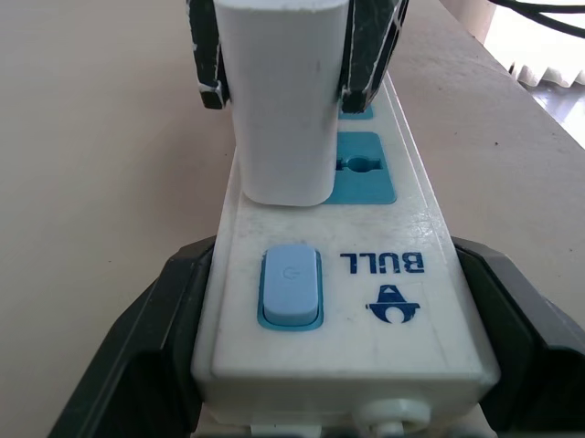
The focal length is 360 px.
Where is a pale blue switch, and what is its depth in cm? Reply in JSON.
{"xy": [291, 273], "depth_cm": 7.7}
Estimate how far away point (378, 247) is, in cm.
8.6
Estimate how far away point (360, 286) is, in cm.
7.9
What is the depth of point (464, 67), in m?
0.229
